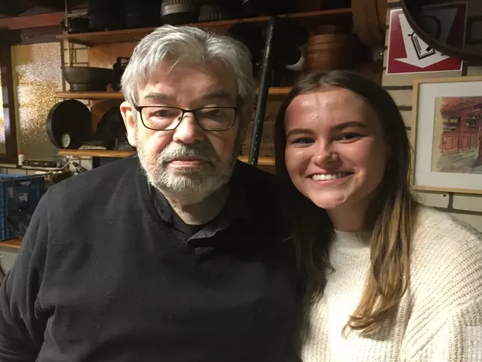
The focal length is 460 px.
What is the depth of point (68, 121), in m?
2.980
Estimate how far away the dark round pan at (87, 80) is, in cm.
279.3
